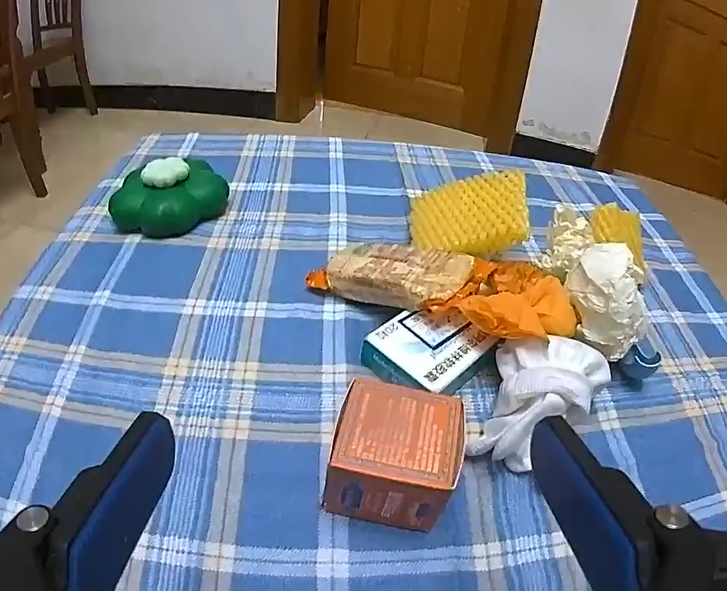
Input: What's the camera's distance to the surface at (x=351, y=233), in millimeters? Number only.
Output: 353
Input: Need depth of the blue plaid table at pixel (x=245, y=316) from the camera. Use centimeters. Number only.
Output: 27.9
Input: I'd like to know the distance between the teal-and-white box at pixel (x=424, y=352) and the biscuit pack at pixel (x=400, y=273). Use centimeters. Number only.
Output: 4.9
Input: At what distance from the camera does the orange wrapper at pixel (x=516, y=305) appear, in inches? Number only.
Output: 9.5
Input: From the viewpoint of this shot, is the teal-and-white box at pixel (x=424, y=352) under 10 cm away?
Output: no
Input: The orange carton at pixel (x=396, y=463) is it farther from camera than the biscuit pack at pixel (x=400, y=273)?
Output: no
